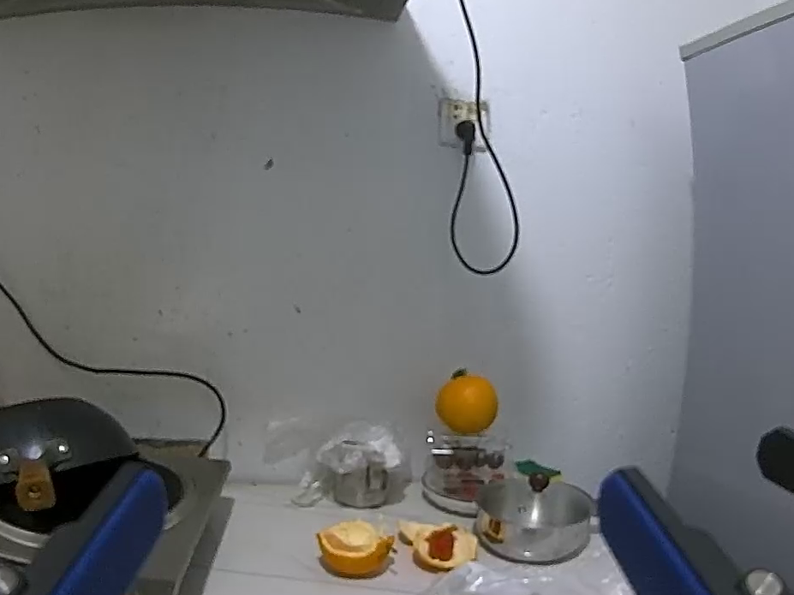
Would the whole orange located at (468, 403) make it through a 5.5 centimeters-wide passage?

No

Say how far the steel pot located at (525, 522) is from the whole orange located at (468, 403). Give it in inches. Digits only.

8.0

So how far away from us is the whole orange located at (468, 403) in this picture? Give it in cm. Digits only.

75.3

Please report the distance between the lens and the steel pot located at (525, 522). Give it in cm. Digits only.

61.3

